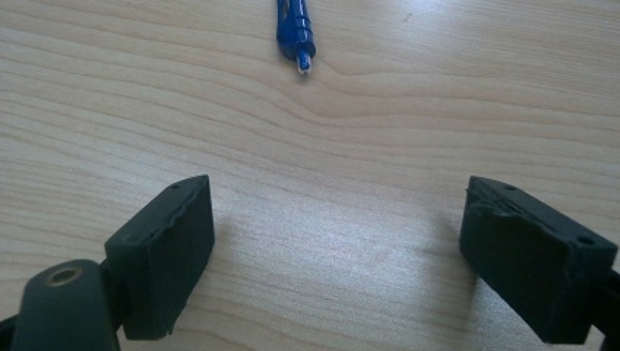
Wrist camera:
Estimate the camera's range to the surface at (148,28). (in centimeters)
15.3 cm
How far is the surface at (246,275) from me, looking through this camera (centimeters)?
9.8 cm
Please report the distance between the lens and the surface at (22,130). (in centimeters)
12.4 cm
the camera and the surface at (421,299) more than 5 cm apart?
yes
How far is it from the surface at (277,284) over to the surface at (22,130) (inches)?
4.6 in
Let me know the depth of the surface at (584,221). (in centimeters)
10.8 cm
